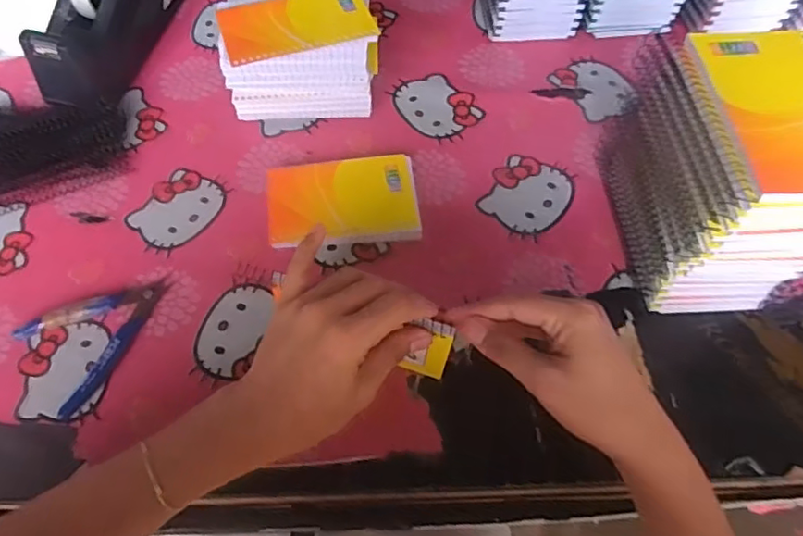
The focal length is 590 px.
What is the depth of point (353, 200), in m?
0.522
